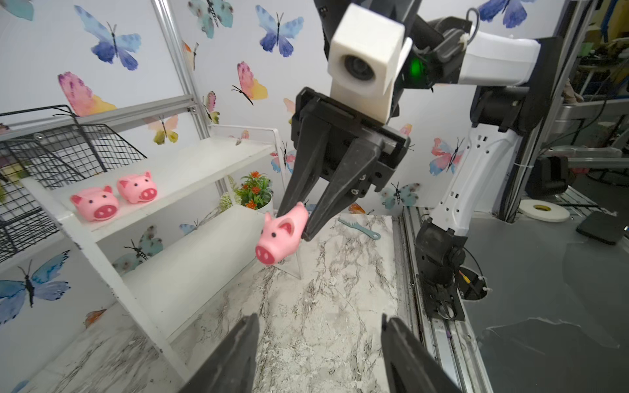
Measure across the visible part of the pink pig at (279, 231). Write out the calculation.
Real size ≈ 2.5 cm
Edges: (262, 227), (301, 238)
Size in pixels = √((301 - 262)² + (238 - 227)²) = 41 px
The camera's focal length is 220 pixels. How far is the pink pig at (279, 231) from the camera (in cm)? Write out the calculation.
Distance = focal length × real size / size in pixels = 220 × 2.5 / 41 = 13.4 cm
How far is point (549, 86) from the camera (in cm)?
32.5
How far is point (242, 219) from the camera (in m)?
0.528
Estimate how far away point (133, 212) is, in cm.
24.2
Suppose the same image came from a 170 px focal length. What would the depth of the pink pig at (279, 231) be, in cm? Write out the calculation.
Distance = focal length × real size / size in pixels = 170 × 2.5 / 41 = 10.4 cm
